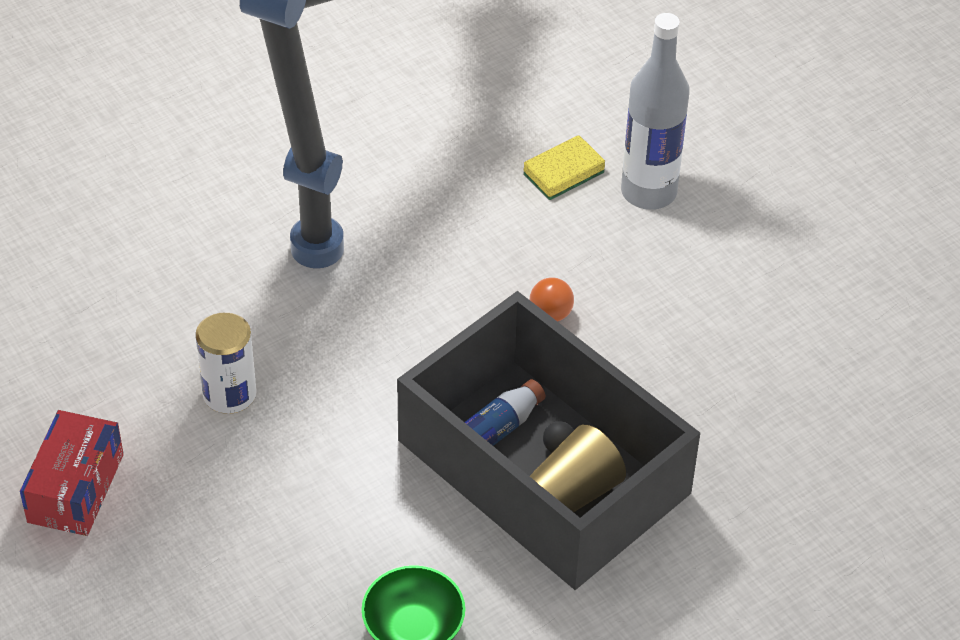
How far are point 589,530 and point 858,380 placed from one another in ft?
1.566

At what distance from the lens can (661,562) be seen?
2635 millimetres

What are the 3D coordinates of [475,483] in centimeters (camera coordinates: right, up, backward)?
(-0.5, -19.2, -264.9)

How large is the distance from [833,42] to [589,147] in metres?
0.431

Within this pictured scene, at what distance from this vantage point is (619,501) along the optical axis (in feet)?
8.366

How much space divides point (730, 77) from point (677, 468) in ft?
2.490

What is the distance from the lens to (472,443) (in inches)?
102.27

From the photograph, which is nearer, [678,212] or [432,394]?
[432,394]

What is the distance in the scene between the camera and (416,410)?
2.660m

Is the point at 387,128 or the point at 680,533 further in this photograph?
the point at 387,128

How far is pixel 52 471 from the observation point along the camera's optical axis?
2625mm

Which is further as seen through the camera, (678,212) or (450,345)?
(678,212)

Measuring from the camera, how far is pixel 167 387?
9.157 ft

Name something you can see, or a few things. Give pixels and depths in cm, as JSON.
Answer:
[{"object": "bottle", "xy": [506, 412], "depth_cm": 271.9}, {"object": "cup", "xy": [581, 468], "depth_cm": 262.4}]

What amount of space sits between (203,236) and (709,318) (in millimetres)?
668

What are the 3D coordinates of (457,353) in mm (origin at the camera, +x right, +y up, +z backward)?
(-27, -40, -2698)

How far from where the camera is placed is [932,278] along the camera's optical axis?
292.9cm

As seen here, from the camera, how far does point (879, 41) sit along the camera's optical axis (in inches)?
126.76
